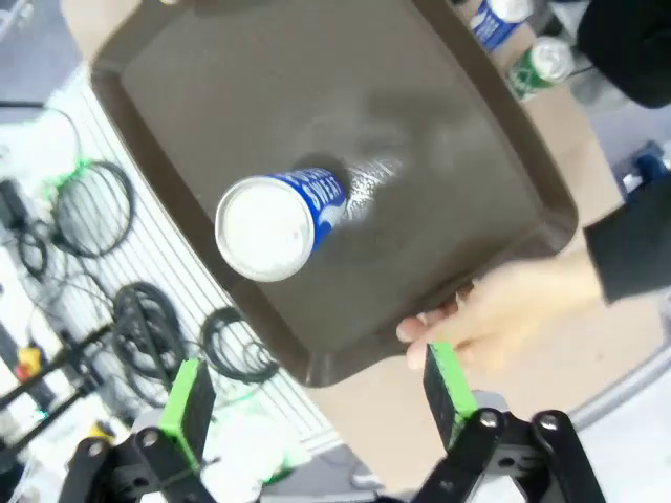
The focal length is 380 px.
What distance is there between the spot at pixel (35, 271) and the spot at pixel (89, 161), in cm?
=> ~38.8 centimetres
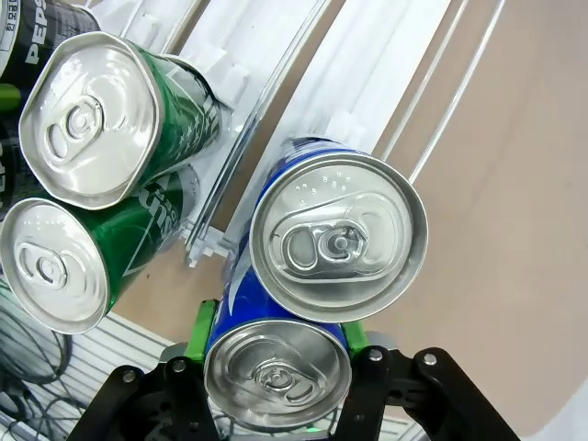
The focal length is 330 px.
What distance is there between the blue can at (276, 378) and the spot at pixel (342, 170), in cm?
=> ~7.1 centimetres
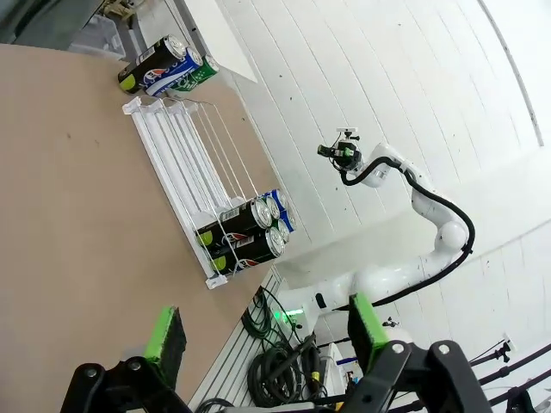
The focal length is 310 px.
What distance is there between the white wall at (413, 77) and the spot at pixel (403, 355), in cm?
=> ~208.3 centimetres
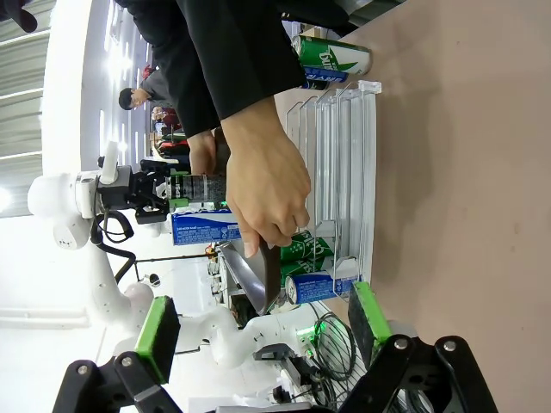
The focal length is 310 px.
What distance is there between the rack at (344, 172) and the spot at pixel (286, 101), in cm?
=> ~38.1 centimetres
